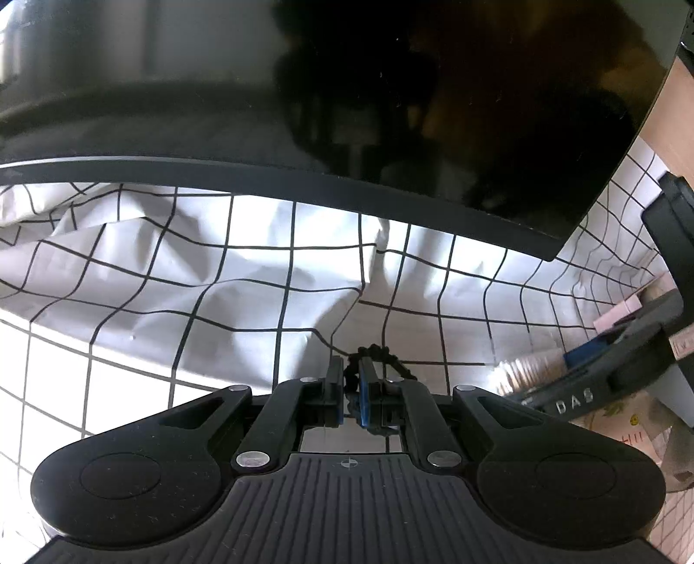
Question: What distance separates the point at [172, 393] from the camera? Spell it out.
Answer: One hundred twenty-four millimetres.

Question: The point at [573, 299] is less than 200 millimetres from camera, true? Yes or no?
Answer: No.

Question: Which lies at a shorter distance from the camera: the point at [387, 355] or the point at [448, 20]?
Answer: The point at [448, 20].

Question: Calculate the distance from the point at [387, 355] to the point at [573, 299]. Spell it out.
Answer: Two hundred thirty millimetres.

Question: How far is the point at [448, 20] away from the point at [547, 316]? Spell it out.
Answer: Two hundred sixty-three millimetres.

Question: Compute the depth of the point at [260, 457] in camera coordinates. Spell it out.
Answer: Sixty-one millimetres.

